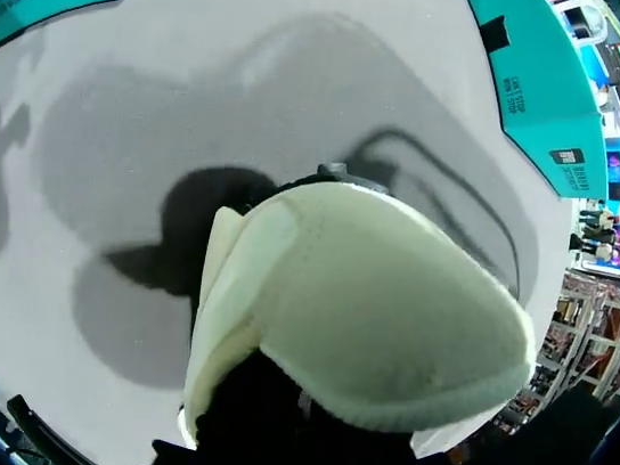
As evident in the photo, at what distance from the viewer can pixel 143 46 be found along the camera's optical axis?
0.091m

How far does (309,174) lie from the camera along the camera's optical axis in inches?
5.32

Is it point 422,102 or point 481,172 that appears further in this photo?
point 481,172

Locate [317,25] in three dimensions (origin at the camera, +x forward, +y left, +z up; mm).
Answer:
(125, -7, 145)

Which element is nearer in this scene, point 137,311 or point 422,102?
point 137,311

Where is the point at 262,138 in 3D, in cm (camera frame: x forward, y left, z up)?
(12.5, 2.6, 5.2)

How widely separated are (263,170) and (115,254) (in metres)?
0.101

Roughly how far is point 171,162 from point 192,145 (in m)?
0.015

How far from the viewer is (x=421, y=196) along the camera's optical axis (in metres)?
0.162

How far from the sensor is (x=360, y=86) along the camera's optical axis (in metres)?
0.139

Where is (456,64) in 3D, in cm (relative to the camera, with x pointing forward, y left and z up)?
(16.9, -15.3, 16.8)

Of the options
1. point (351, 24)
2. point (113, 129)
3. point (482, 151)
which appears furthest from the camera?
point (482, 151)

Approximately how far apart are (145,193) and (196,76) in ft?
0.240

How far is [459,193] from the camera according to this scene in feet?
0.577

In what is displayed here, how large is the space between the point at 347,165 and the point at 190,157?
0.297 feet

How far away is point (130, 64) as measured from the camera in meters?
0.091

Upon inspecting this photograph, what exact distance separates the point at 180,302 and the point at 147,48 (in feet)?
0.529

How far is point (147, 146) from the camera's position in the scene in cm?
10.5

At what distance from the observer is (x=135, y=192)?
10.6cm

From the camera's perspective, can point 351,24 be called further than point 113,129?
Yes

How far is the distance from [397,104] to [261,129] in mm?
100

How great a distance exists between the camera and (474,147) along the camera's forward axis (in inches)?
7.07

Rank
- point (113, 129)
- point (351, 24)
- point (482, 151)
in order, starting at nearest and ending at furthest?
point (113, 129), point (351, 24), point (482, 151)
